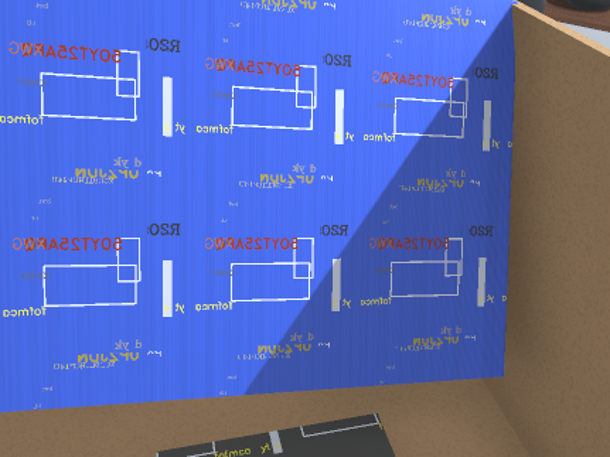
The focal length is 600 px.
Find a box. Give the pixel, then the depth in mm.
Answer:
[171,177], 269 mm

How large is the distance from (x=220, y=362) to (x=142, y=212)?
0.079m

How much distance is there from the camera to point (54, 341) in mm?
256

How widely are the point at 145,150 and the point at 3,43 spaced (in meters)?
0.071

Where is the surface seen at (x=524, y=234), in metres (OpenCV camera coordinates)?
(0.119, 0.003, 0.327)

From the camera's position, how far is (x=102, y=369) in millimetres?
262

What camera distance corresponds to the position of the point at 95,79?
0.847ft

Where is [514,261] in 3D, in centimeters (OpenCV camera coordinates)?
(11.8, 1.9, 33.9)

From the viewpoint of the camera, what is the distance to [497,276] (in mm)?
321

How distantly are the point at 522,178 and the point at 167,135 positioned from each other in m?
0.187

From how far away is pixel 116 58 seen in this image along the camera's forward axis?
0.261 m

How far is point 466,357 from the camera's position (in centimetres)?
31.7

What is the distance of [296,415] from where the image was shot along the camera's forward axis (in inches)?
14.18

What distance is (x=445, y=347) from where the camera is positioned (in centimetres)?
31.3

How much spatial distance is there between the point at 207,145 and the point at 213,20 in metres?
0.056
